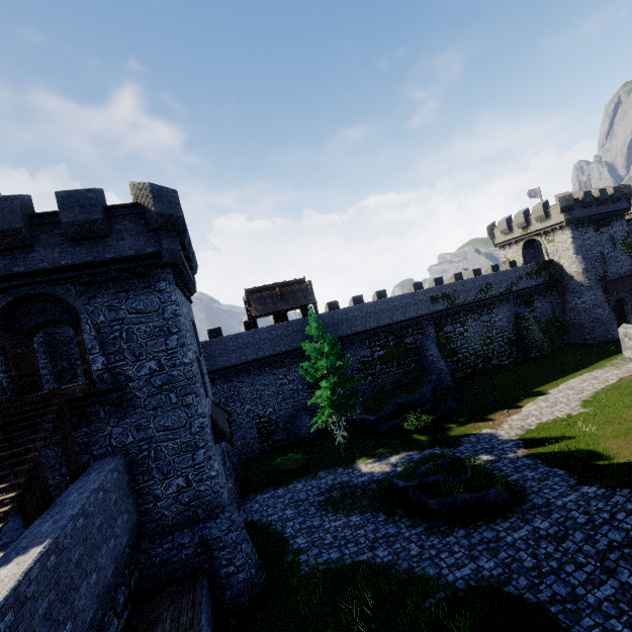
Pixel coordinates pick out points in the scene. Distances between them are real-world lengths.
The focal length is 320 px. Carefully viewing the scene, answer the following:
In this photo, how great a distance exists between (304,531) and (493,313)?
31.1m

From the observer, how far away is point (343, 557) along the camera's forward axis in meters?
13.4

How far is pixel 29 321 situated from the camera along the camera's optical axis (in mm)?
13098

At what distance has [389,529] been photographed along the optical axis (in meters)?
14.5

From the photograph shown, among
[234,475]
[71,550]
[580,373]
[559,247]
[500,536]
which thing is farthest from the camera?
[559,247]

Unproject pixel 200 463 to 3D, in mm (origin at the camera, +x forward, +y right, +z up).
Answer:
(13706, -4851, -6234)

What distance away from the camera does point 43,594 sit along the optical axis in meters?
6.55

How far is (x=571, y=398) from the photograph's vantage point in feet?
75.4

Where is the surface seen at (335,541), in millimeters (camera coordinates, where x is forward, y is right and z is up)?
(14564, 871, -10137)

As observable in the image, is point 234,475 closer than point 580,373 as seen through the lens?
Yes

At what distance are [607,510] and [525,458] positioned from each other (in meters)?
5.64

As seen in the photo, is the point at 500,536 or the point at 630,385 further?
the point at 630,385

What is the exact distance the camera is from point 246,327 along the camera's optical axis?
32.2 meters

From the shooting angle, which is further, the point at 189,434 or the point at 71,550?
the point at 189,434

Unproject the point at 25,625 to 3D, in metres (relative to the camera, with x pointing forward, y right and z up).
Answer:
(5.91, -5.24, -5.59)

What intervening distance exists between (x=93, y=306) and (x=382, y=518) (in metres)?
15.9

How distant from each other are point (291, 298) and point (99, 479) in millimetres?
21565

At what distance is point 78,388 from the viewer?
1110cm

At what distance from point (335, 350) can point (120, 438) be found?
1325cm

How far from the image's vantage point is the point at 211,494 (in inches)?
542

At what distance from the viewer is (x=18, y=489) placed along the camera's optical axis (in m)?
7.97

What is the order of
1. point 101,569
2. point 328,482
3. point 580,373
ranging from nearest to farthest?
point 101,569
point 328,482
point 580,373

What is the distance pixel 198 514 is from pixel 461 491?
1141cm
